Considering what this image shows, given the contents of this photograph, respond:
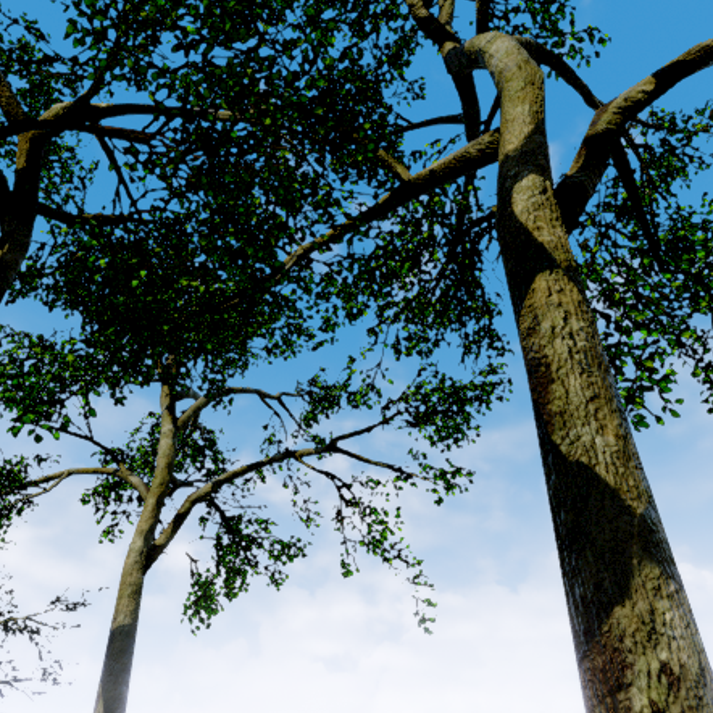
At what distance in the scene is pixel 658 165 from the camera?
19964mm

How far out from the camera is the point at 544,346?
16.1 feet

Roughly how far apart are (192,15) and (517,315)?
8900mm

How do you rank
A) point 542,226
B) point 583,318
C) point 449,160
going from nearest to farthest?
point 583,318 < point 542,226 < point 449,160

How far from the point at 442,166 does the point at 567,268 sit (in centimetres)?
483

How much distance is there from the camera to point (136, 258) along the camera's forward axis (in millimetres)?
13870

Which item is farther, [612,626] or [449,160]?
[449,160]

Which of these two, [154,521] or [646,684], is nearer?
[646,684]

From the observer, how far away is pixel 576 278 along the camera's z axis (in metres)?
5.36

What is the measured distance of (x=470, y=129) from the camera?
14.3 m

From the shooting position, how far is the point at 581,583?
12.4 feet

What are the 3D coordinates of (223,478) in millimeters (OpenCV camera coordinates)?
(-5948, 5481, 22902)

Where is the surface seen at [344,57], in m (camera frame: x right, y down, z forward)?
(-0.20, -5.00, 8.79)

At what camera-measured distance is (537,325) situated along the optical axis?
16.6ft

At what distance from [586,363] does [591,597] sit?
6.44 feet

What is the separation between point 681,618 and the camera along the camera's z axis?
11.5 feet

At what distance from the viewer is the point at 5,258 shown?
950cm

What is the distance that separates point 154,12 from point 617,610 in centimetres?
1253

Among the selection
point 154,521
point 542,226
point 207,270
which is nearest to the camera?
point 542,226

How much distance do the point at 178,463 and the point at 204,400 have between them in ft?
24.9

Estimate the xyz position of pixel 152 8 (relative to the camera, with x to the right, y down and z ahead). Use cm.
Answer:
(-406, -691, 1043)

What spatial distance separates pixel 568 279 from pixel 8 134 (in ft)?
29.1

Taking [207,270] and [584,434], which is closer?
[584,434]
